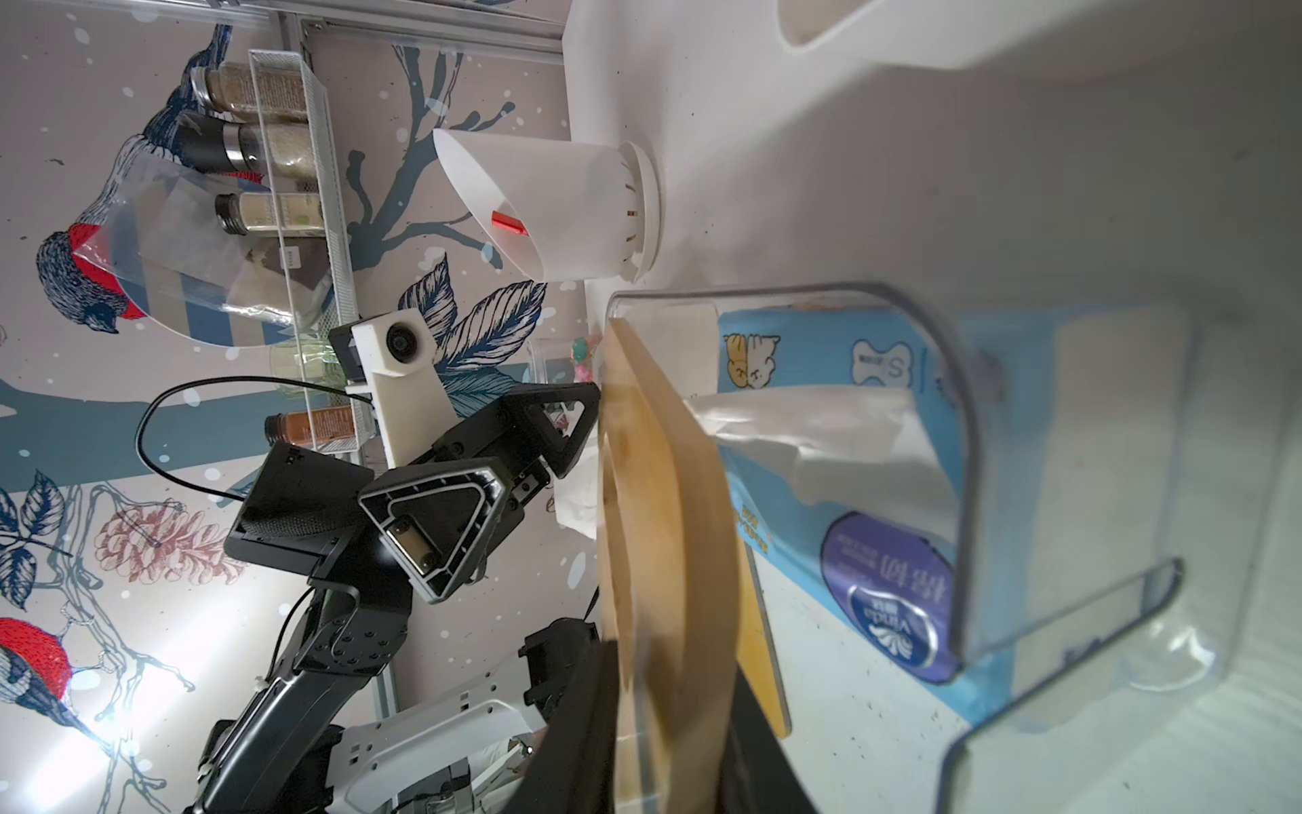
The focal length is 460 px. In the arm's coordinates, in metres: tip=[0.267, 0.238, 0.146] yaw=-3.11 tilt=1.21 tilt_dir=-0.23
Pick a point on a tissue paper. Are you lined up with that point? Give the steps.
Tissue paper: pixel (879, 564)
Going straight down, the gripper lands at: (920, 583)
Error right in the picture ~ -0.012 m
Error up in the picture ~ -0.001 m
Picture right, in the arm's axes = (cos(yaw), sin(yaw)) = (cos(-3.11), sin(-3.11)) = (-1.000, -0.032)
Picture up, in the arm's axes = (-sin(yaw), cos(yaw)) = (0.032, -1.000)
Move = error right * picture right + error up * picture up = -0.012 * (-1.000, -0.032) + (-0.001) * (0.032, -1.000) = (0.012, 0.001) m
New position = tip + move = (0.267, 0.238) + (0.012, 0.001) = (0.279, 0.239) m
Length of the move = sqrt(0.012**2 + 0.001**2) = 0.012 m
Lined up (within 0.02 m)? 0.012 < 0.02, so yes
